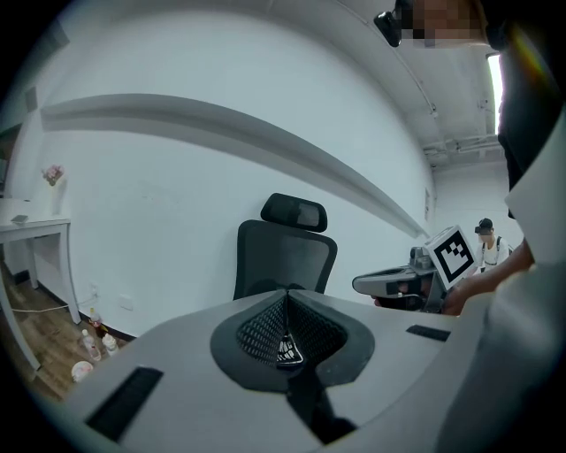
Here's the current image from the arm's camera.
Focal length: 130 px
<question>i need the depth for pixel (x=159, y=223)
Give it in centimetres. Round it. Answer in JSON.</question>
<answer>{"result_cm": 50}</answer>
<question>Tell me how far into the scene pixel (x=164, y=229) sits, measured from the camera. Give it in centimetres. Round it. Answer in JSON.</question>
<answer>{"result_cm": 51}</answer>
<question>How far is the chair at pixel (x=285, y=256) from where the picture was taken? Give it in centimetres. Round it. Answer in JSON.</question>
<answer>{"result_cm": 65}</answer>
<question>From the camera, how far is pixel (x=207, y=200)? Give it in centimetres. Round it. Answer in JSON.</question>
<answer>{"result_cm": 59}</answer>
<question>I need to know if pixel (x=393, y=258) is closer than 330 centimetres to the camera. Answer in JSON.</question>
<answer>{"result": true}</answer>
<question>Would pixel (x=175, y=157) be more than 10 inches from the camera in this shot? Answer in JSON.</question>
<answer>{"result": true}</answer>
